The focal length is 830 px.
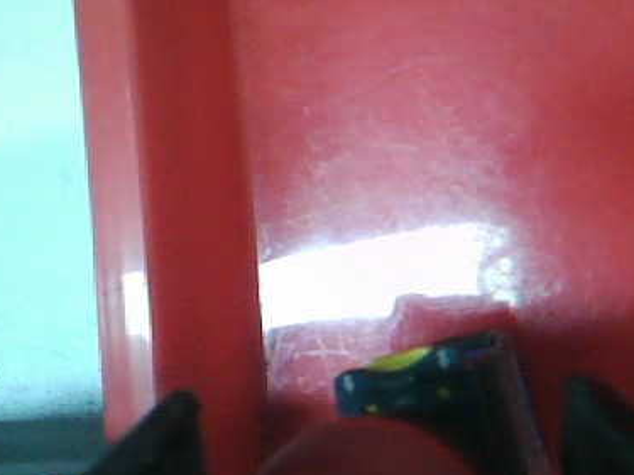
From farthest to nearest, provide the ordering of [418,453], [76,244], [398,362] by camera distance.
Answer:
1. [76,244]
2. [398,362]
3. [418,453]

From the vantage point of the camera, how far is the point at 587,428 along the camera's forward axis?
0.329ft

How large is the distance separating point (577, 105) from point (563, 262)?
3.4 cm

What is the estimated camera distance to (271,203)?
0.655 feet

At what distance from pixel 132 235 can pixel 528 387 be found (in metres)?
0.091

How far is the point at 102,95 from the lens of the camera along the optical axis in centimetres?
17.8

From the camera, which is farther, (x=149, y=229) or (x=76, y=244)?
(x=76, y=244)

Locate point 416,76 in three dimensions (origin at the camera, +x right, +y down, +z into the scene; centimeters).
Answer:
(2.3, -3.7, 18.8)

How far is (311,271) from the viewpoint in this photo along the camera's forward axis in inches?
7.75

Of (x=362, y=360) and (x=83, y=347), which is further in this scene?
(x=83, y=347)

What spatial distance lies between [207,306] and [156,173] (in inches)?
1.25

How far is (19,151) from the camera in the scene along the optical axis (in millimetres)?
222

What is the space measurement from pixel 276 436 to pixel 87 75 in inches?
3.63

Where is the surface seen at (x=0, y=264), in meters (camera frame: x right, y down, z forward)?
(-0.082, 0.007, 0.225)

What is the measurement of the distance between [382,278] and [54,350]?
8.9cm

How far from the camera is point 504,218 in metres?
0.183

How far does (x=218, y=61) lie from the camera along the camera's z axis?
19.8 centimetres

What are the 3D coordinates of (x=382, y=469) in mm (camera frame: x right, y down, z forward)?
(9, 30, 107)

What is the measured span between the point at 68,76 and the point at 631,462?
0.567 ft

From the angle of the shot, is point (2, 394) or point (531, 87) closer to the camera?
point (531, 87)

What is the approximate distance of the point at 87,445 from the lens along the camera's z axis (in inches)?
8.54

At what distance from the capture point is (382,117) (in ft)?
0.627

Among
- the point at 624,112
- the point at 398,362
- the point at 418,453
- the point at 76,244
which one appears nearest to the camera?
the point at 418,453
